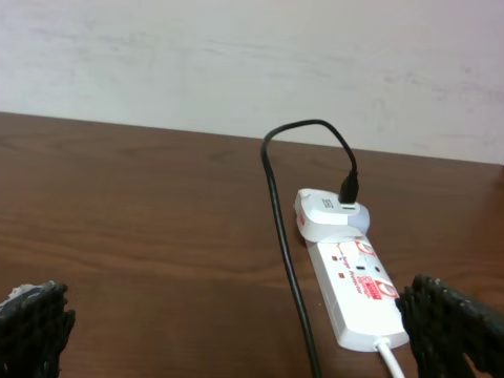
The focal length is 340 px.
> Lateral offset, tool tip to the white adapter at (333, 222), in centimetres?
right by 10.6 cm
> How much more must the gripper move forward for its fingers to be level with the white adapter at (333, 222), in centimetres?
22.8 cm
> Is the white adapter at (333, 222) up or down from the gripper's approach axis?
down
